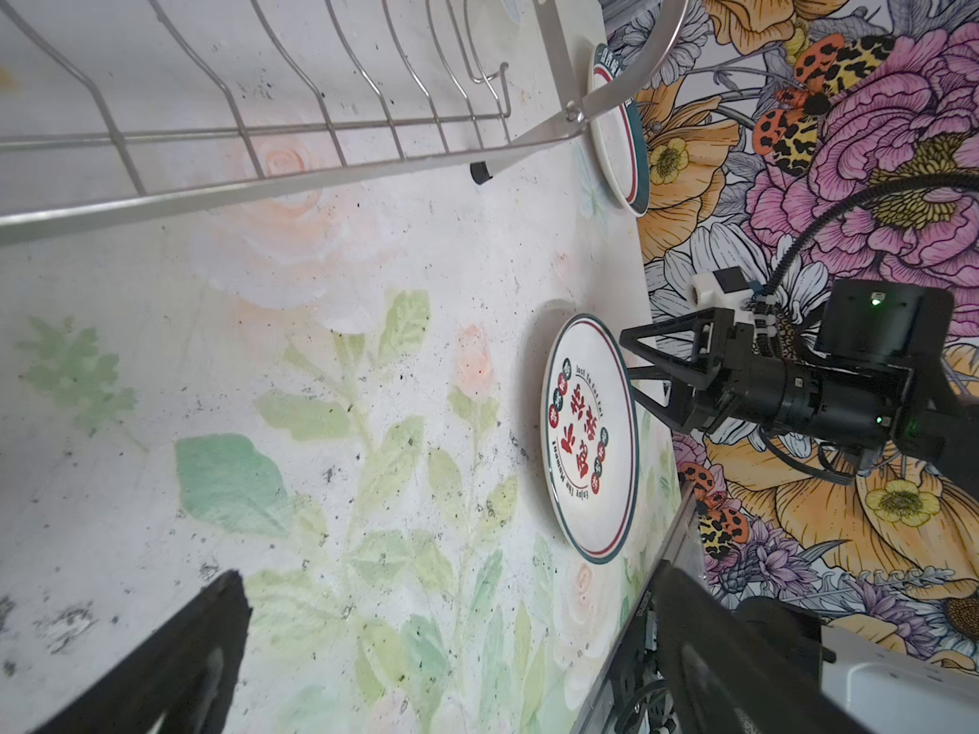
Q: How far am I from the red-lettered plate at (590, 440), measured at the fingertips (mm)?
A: Estimated at 329 mm.
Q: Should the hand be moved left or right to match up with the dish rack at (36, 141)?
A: Left, judging by the image.
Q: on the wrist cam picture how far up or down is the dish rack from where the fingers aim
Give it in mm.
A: Shift 87 mm up to line up.
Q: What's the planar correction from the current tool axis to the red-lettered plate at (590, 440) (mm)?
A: Move 128 mm right and 155 mm down.
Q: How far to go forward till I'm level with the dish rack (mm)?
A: Close to 76 mm.
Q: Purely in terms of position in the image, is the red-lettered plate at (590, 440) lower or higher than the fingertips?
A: In the image, the red-lettered plate at (590, 440) appears higher than the fingertips.
